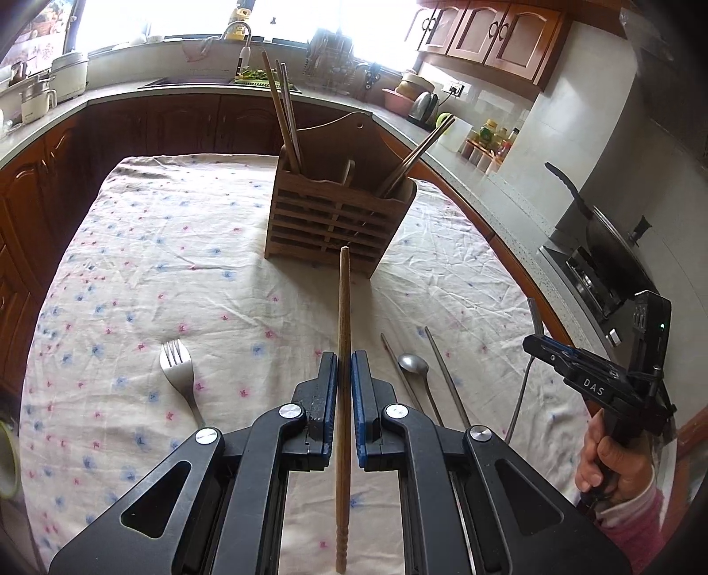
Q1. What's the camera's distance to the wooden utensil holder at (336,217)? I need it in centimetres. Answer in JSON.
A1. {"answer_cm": 29}

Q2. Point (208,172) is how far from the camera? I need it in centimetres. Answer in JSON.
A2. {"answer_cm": 42}

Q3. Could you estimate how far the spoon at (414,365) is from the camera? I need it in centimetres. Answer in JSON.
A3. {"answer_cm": 28}

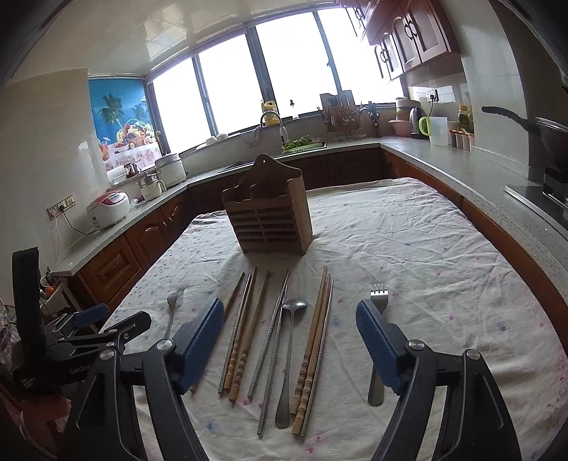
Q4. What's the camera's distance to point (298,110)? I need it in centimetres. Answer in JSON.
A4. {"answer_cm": 178}

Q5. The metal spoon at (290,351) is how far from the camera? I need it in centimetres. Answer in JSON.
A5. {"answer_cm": 23}

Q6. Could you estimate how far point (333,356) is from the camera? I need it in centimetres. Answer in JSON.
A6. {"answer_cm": 21}

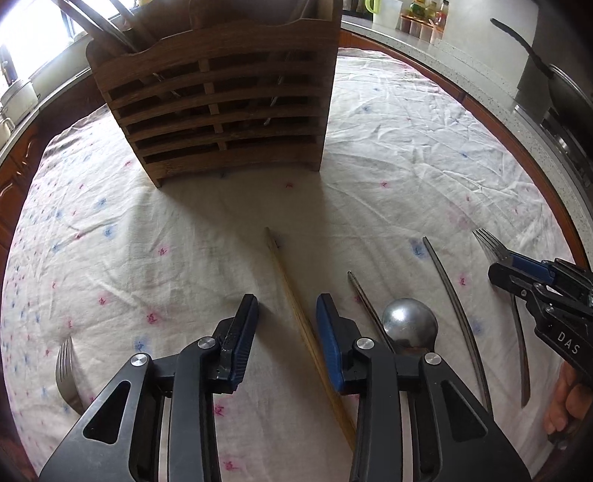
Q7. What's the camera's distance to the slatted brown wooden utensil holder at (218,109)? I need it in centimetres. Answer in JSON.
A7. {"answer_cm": 12}

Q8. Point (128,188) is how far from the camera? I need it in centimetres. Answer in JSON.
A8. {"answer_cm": 16}

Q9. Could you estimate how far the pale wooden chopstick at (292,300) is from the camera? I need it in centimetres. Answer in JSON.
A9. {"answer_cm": 13}

